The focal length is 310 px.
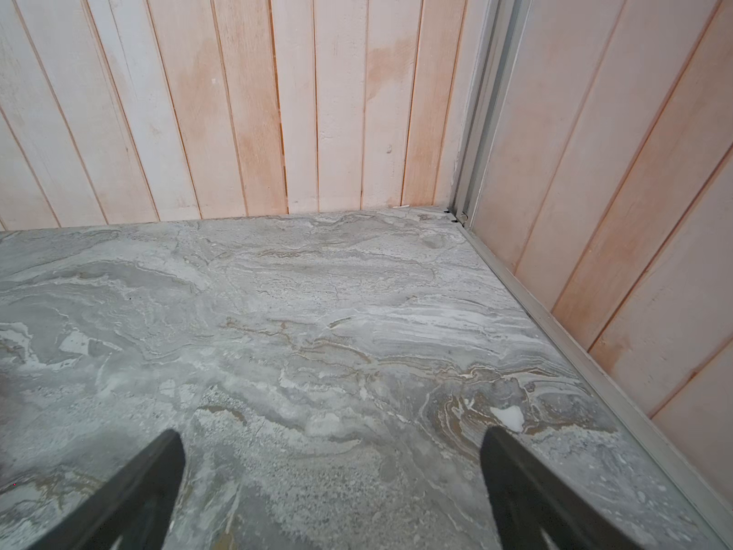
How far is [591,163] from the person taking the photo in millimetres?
328

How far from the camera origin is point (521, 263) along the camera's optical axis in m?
0.427

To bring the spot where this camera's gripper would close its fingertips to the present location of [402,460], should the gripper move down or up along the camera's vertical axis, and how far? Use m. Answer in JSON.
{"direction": "down", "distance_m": 0.061}

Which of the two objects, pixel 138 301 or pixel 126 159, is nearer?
pixel 138 301

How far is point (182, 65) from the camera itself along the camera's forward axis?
1.159ft

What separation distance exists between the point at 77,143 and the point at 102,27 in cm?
14.3

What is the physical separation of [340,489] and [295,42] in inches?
17.18

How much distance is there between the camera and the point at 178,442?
85 mm

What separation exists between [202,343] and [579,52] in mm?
443

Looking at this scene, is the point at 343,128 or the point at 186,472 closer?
the point at 186,472

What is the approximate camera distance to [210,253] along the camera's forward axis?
0.361 m

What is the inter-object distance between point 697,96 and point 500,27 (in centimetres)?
22.7

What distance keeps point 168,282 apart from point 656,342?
45.7 centimetres

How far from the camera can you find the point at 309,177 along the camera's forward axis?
45.9 centimetres

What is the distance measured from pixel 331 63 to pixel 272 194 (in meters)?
0.186

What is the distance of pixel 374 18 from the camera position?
1.232 ft

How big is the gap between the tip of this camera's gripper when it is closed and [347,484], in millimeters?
117

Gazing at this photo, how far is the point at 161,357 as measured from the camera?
0.243 m

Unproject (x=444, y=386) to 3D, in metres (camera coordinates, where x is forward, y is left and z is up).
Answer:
(0.246, -0.057, -0.079)

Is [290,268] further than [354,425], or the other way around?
[290,268]

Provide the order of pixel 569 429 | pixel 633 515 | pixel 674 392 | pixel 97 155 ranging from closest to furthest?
pixel 633 515 → pixel 569 429 → pixel 674 392 → pixel 97 155

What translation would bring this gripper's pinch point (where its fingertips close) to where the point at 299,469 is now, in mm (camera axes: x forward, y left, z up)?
(97, 30, -65)

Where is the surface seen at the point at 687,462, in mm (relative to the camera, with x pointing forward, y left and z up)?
(245, -219, -121)

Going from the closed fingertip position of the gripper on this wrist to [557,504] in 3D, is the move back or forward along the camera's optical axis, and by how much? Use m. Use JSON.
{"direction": "back", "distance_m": 0.024}

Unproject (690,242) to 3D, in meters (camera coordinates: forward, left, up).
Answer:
(0.262, -0.239, 0.023)

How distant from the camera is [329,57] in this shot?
0.385 meters

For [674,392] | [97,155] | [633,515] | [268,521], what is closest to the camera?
[268,521]
